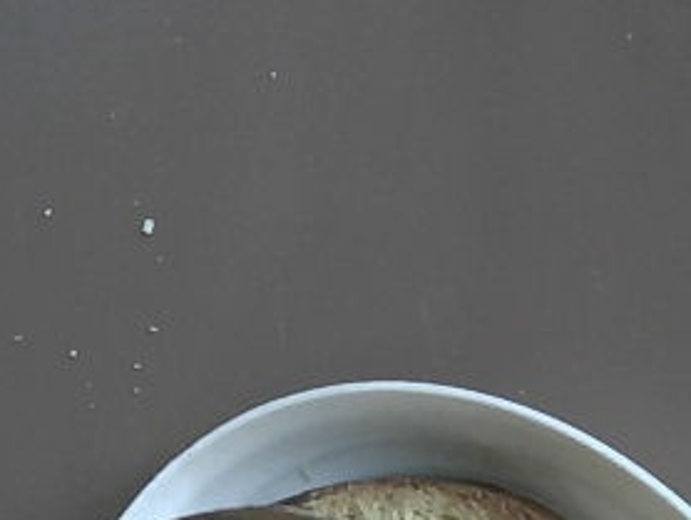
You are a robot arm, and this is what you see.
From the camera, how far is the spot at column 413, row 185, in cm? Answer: I'd say 27.8 cm.
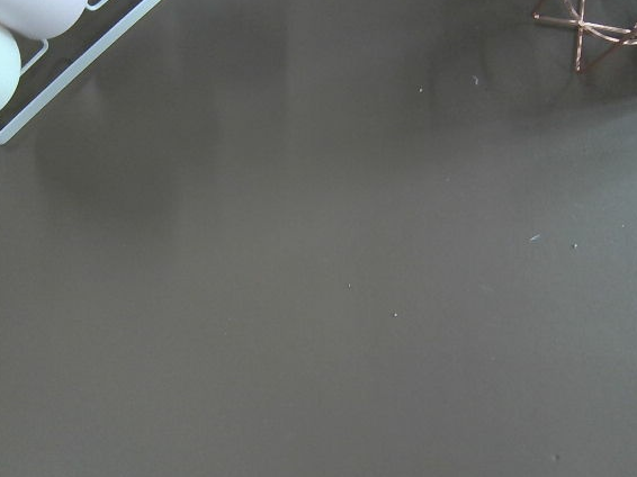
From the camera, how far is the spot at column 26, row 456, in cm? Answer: I'd say 39.2 cm.
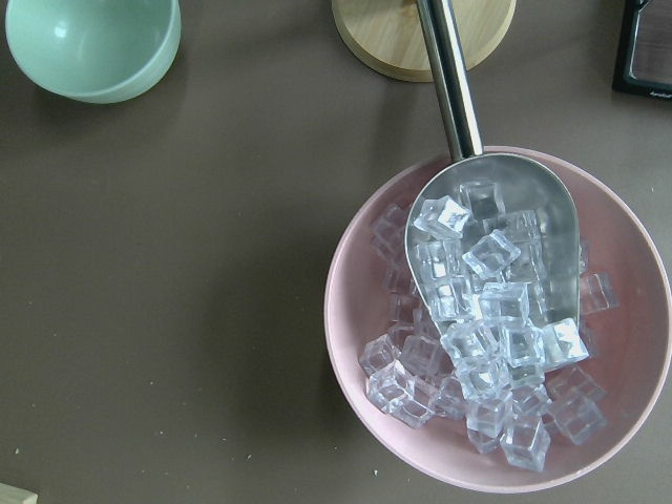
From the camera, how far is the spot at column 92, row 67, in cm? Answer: I'd say 41.1 cm.
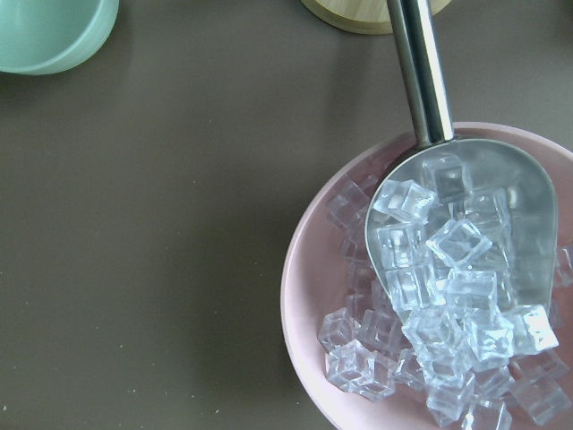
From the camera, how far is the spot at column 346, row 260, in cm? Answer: I'd say 31.2 cm.
